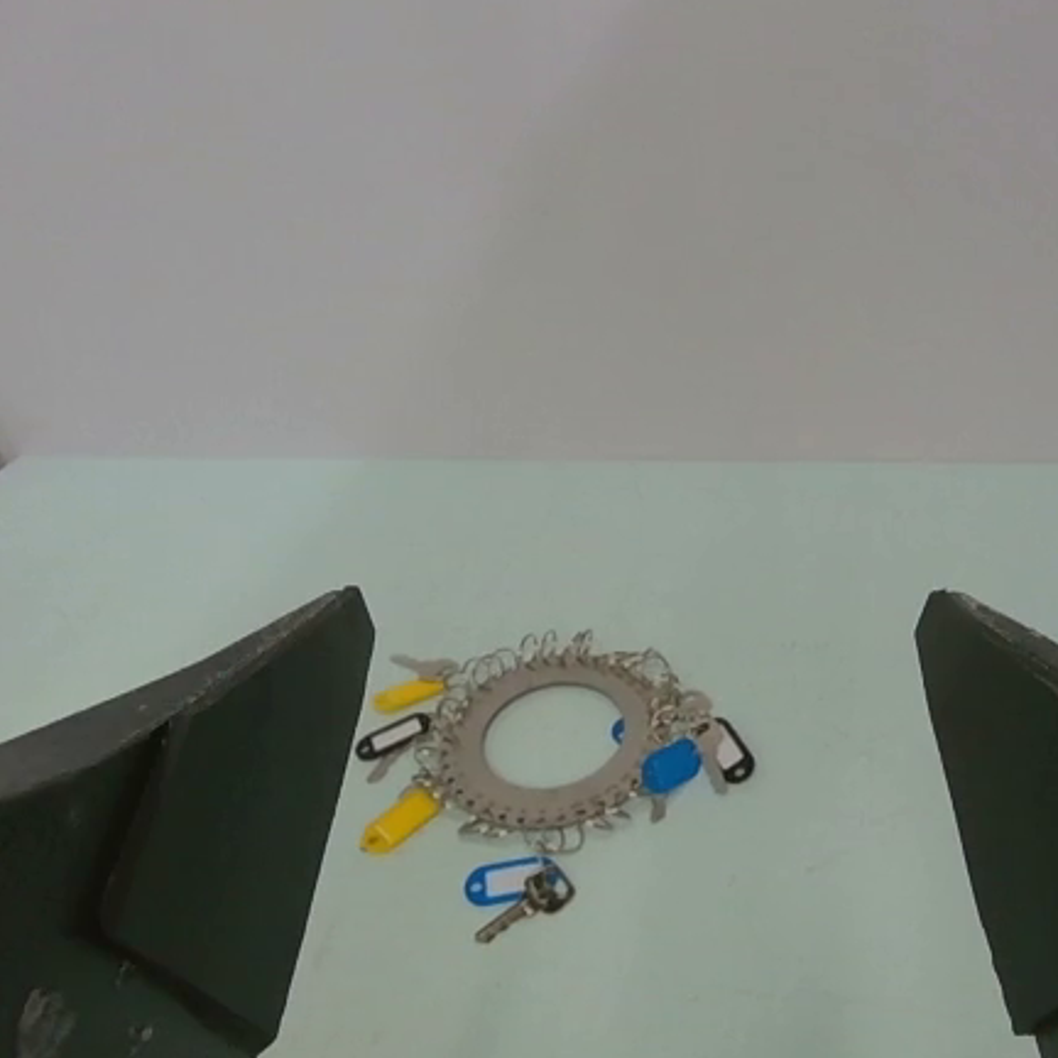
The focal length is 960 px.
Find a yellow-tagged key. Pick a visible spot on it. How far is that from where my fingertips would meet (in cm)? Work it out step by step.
Where the fingertips would meet: at (642, 609), depth ≈ 14.9 cm
Yellow-tagged key: at (420, 806), depth ≈ 53.7 cm
Ahead = object depth - fingertip depth = 53.7 - 14.9 = 38.8 cm
Right of the fingertips ≈ -12.8 cm
Down from the fingertips ≈ 15.5 cm
Straight-line distance = sqrt(ahead^2 + right^2 + down^2) = sqrt(38.8^2 + (-12.8)^2 + 15.5^2) = 43.7 cm
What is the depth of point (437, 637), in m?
0.661
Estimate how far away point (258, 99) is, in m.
0.713
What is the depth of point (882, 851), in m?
0.481
